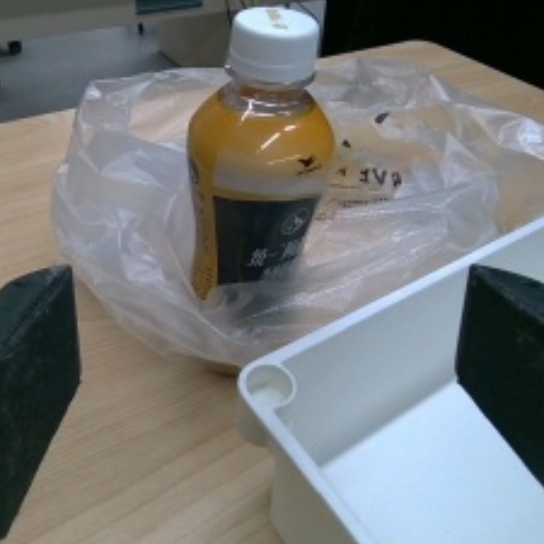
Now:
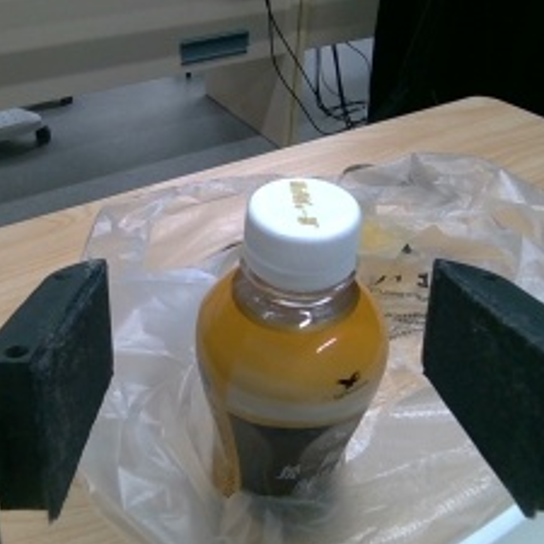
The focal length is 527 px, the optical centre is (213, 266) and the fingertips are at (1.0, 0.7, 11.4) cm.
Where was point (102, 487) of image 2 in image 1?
[107, 270]
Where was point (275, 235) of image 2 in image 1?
[256, 33]
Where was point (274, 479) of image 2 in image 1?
[245, 267]
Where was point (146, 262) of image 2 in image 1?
[128, 132]
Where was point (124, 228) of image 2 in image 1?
[110, 101]
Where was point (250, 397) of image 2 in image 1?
[232, 173]
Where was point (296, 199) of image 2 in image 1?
[271, 17]
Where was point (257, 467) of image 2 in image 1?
[232, 254]
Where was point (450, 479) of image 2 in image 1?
[378, 256]
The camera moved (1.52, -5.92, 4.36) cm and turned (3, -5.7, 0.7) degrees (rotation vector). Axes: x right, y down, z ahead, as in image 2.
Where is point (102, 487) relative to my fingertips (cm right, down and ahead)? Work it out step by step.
In image 1: (107, 270)
Lens distortion: small
With the camera's turn undone = (107, 270) rotated by (-3, 5.7, -0.7) degrees = (161, 298)
Parallax in y = 298 - 487 = -189 px
Pixels from centre = 298 - 266 = 32 px
Depth = (focal length * move down - pixels from centre * move ahead) / parallax = (527 * (-5.92) - 32 * 4.36) / (-189) = (-3119.84 - 139.52) / (-189) = -3259.36 / (-189) = 17.2 cm
Right of the camera = (x - centre x) * depth / focal length = (102 - 213) * 17.2 / 527 = -3.6 cm
Down from the camera = (y - centre y) * depth / focal length = (487 - 266) * 17.2 / 527 = 7.2 cm
From the fingertips = (right, down, depth) - fingertips = (-3.6, 7.2, 17.2) - (1.0, 0.7, 11.4) = (-4.6, 6.5, 5.8) cm
Between the fingers? no
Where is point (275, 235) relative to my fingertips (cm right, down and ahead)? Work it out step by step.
In image 1: (256, 33)
Lens distortion: small
With the camera's turn undone = (256, 33) rotated by (-3, 5.7, -0.7) degrees = (305, 62)
Parallax in y = 62 - 235 = -173 px
Pixels from centre = 62 - 266 = -204 px
Depth = (focal length * move down - pixels from centre * move ahead) / parallax = (527 * (-5.92) - (-204) * 4.36) / (-173) = (-3119.84 - (-889.44)) / (-173) = -2230.4 / (-173) = 12.9 cm
Right of the camera = (x - centre x) * depth / focal length = (275 - 213) * 12.9 / 527 = 1.5 cm
Down from the camera = (y - centre y) * depth / focal length = (235 - 266) * 12.9 / 527 = -0.8 cm
From the fingertips = (right, down, depth) - fingertips = (1.5, -0.8, 12.9) - (1.0, 0.7, 11.4) = (0.5, -1.5, 1.5) cm
Between the fingers? no
